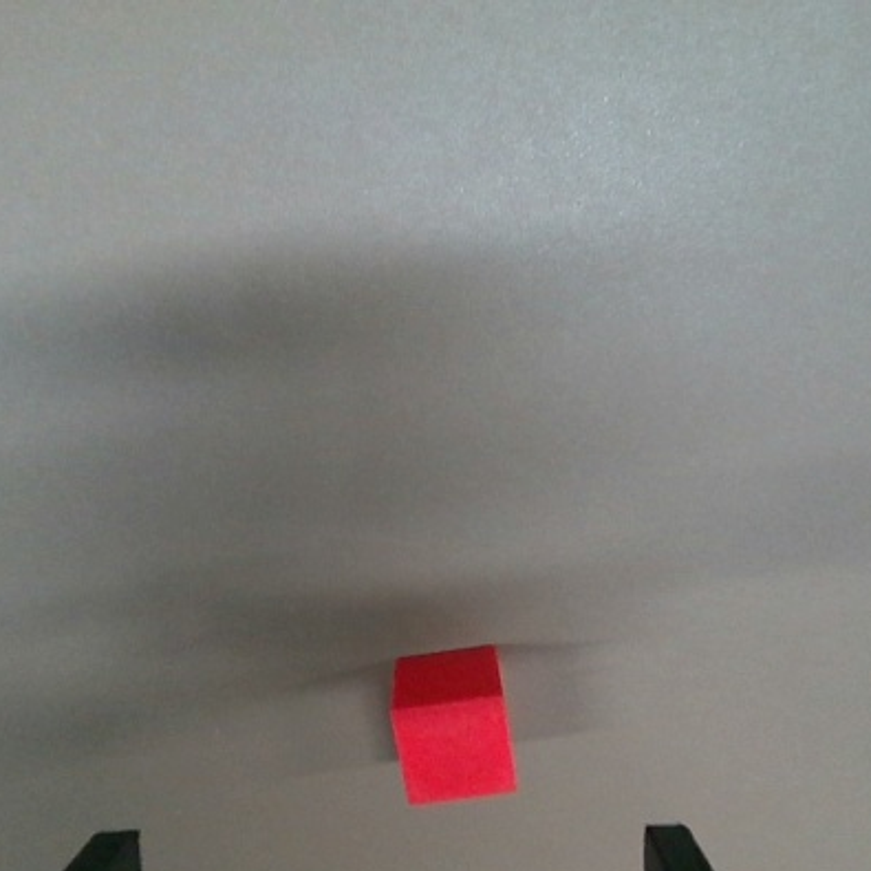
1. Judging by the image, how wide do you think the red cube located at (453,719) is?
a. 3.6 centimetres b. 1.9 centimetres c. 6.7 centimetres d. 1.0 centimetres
a. 3.6 centimetres
